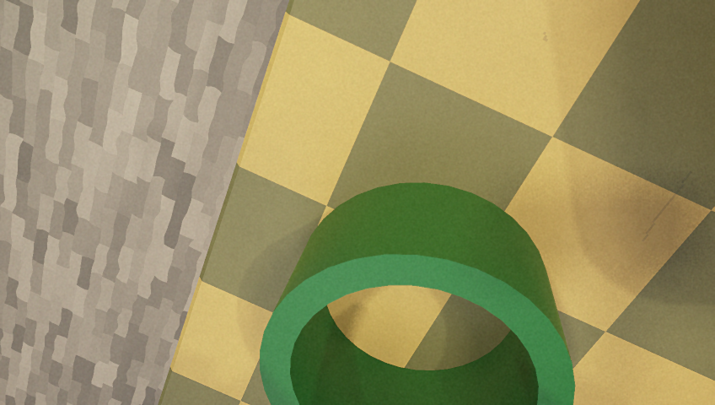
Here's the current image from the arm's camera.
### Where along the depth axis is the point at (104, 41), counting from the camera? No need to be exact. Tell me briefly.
It's roughly 933 mm from the lens.

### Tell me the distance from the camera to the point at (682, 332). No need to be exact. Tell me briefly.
It's about 192 mm away.

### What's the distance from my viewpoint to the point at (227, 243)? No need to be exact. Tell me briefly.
209 mm.

